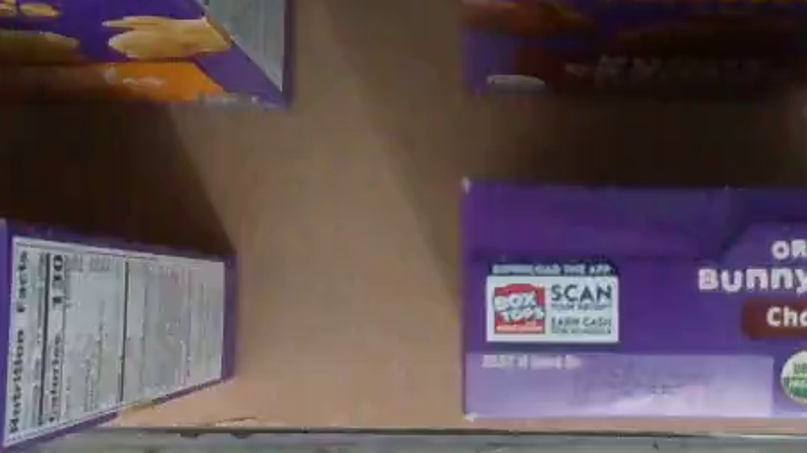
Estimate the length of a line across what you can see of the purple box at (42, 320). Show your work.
Actual size ≈ 4.4 cm
Edges: (41, 437), (44, 230)
Size in the image = √((44 - 41)² + (437 - 230)²) = 207 px
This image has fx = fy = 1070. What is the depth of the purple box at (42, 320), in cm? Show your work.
Depth = focal length × actual size / size in the image = 1070 × 4.4 / 207 = 22.7 cm
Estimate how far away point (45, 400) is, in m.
0.231
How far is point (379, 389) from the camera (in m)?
0.404
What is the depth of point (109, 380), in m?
0.271
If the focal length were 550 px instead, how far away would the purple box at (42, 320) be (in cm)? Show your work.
Depth = focal length × actual size / size in the image = 550 × 4.4 / 207 = 11.7 cm
